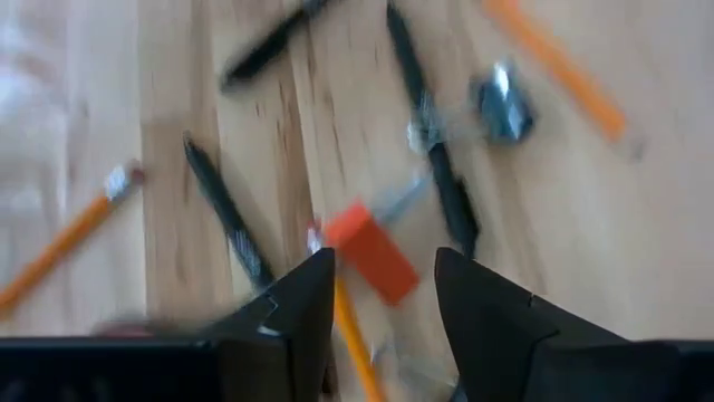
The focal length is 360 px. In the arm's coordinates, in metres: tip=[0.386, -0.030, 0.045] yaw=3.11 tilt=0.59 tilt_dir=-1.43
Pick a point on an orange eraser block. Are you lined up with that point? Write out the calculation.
Orange eraser block: at (355, 235)
Going straight down, the gripper lands at: (396, 274)
Gap right in the image ≈ -0.015 m
Gap up in the image ≈ 0.016 m
Image right, in the arm's axes = (cos(yaw), sin(yaw)) = (cos(3.11), sin(3.11)) = (-1.000, 0.032)
Image up, in the arm's axes = (-sin(yaw), cos(yaw)) = (-0.032, -1.000)
Move = gap right * image right + gap up * image up = -0.015 * (-1.000, 0.032) + 0.016 * (-0.032, -1.000) = (0.014, -0.016) m
New position = tip + move = (0.386, -0.030) + (0.014, -0.016) = (0.400, -0.046) m
Length of the move = sqrt(0.014^2 + (-0.016)^2) = 0.021 m
Lined up (within 0.02 m)? 0.021 >= 0.02, so no
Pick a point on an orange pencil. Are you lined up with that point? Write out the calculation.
Orange pencil: at (125, 176)
Going straight down, the gripper lands at: (396, 274)
Gap right in the image ≈ -0.138 m
Gap up in the image ≈ 0.051 m
Image right, in the arm's axes = (cos(yaw), sin(yaw)) = (cos(3.11), sin(3.11)) = (-1.000, 0.032)
Image up, in the arm's axes = (-sin(yaw), cos(yaw)) = (-0.032, -1.000)
Move = gap right * image right + gap up * image up = -0.138 * (-1.000, 0.032) + 0.051 * (-0.032, -1.000) = (0.136, -0.055) m
New position = tip + move = (0.386, -0.030) + (0.136, -0.055) = (0.522, -0.085) m
Length of the move = sqrt(0.136^2 + (-0.055)^2) = 0.147 m
Lined up (within 0.02 m)? 0.147 >= 0.02, so no
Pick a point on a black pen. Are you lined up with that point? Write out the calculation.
Black pen: at (212, 183)
Going straight down, the gripper lands at: (396, 274)
Gap right in the image ≈ -0.089 m
Gap up in the image ≈ 0.045 m
Image right, in the arm's axes = (cos(yaw), sin(yaw)) = (cos(3.11), sin(3.11)) = (-1.000, 0.032)
Image up, in the arm's axes = (-sin(yaw), cos(yaw)) = (-0.032, -1.000)
Move = gap right * image right + gap up * image up = -0.089 * (-1.000, 0.032) + 0.045 * (-0.032, -1.000) = (0.088, -0.048) m
New position = tip + move = (0.386, -0.030) + (0.088, -0.048) = (0.474, -0.078) m
Length of the move = sqrt(0.088^2 + (-0.048)^2) = 0.100 m
Lined up (within 0.02 m)? 0.100 >= 0.02, so no
